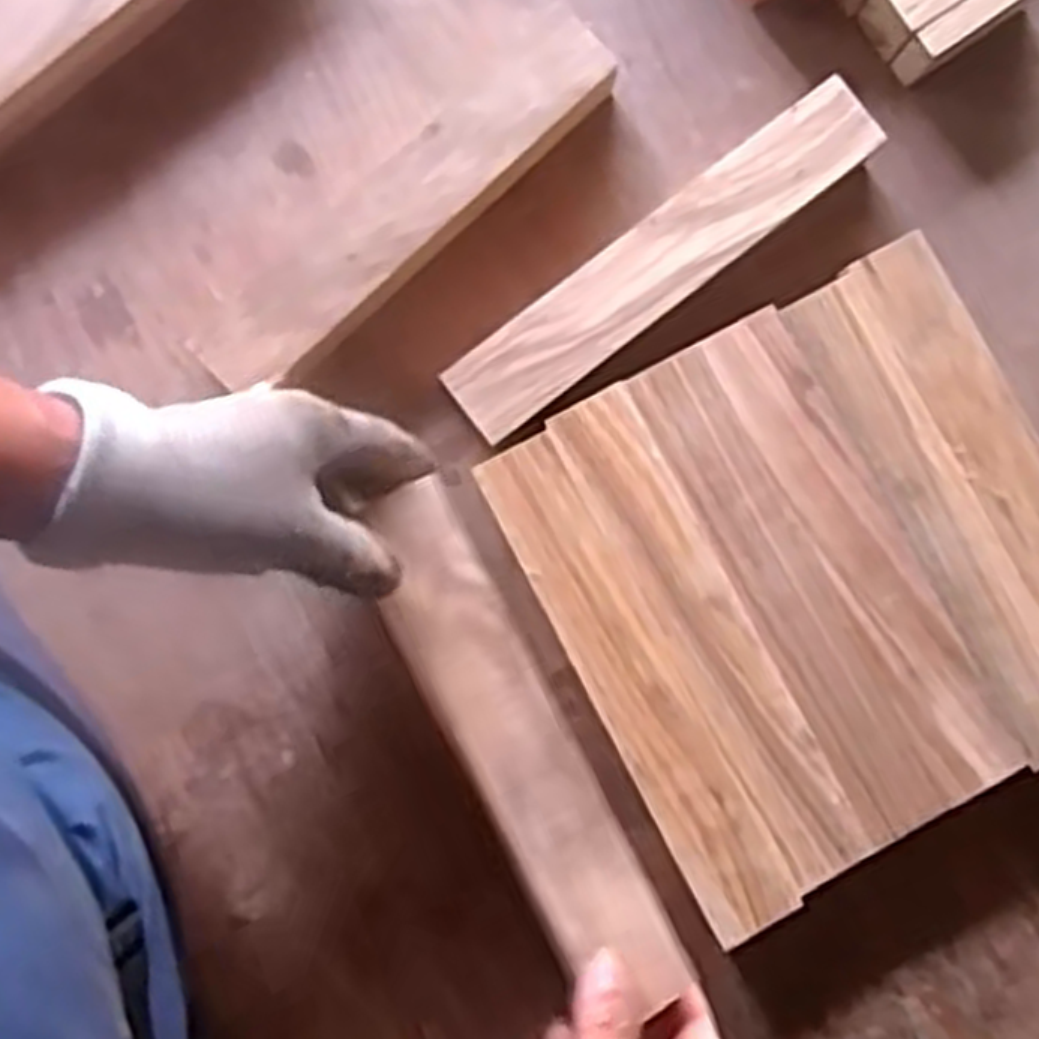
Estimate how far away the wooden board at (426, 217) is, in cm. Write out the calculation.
Opposite edges: (213, 378), (592, 30)
Physical size ≈ 26.5 cm
Size in pixels = sqrt((592 - 213)^2 + (378 - 30)^2) = 515 px
Focal length ≈ 1200 px
Depth = focal length * physical size / size in pixels = 1200 * 26.5 / 515 = 61.7 cm
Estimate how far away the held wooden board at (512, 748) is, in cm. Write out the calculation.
Opposite edges: (387, 498), (654, 1015)
Physical size ≈ 25.6 cm
Size in pixels = sqrt((654 - 387)^2 + (1015 - 498)^2) = 582 px
Depth = focal length * physical size / size in pixels = 1200 * 25.6 / 582 = 52.8 cm
